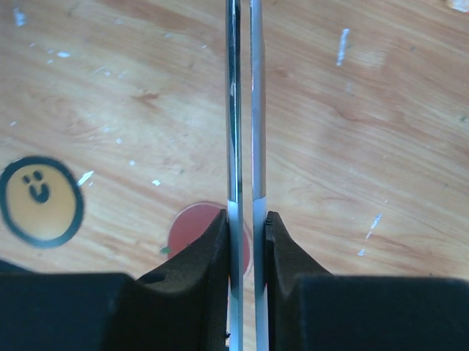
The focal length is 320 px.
<question>How far sideways must you move the gripper to be aligned with the yellow smiley coaster at (40,197)?</question>
<answer>Left 7.8 in.</answer>
<question>fingers to the red coaster at (193,219) how far</question>
<answer>5.8 in.</answer>
